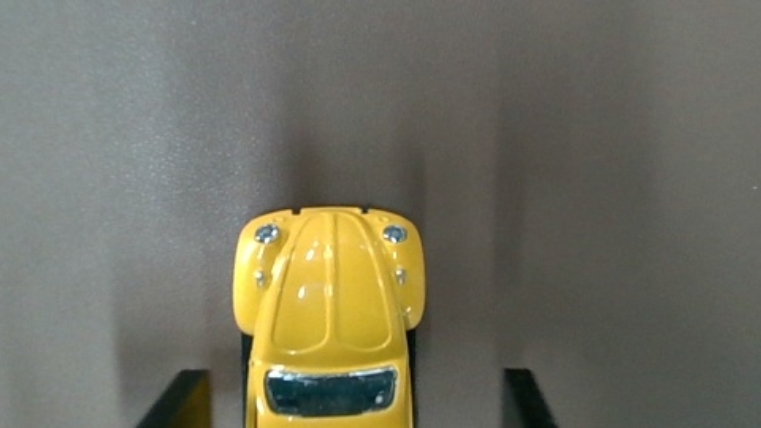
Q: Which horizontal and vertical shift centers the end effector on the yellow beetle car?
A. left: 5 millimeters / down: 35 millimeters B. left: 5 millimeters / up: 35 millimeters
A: B
